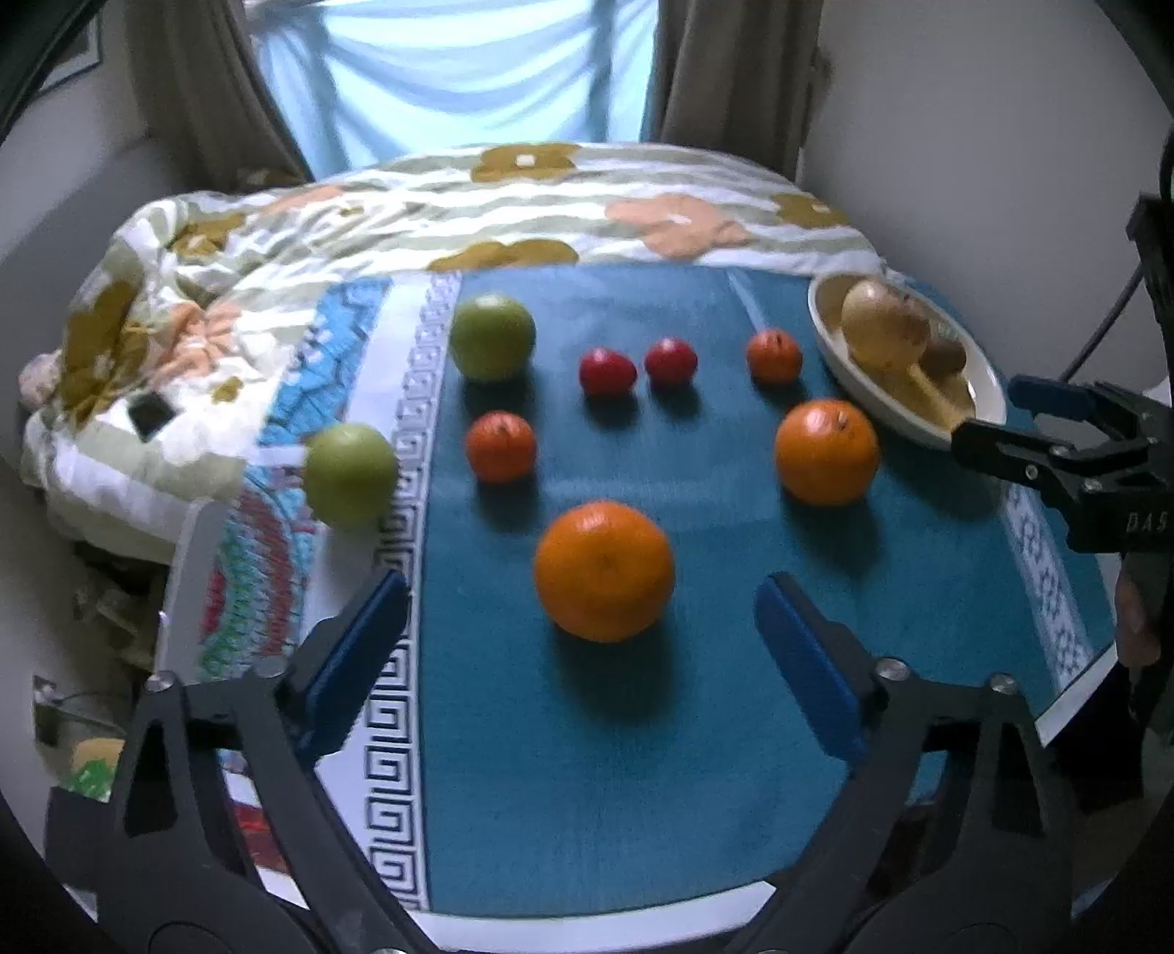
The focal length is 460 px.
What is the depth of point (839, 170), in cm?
104.0
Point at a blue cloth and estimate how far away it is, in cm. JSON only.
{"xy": [532, 61], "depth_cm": 104.9}
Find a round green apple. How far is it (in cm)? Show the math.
Position in the image: (491, 339)
Endpoints: (482, 382), (502, 295)
Span in the image = sqrt((502 - 482)**2 + (382 - 295)**2) = 89 px
Physical span ~ 5.3 cm
Distance from the camera = focal length * physical span / span in the image = 460 * 5.3 / 89 = 27.4 cm
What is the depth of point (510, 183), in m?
0.909
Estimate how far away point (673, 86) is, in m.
1.070
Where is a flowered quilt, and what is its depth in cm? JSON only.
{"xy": [205, 346], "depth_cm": 59.7}
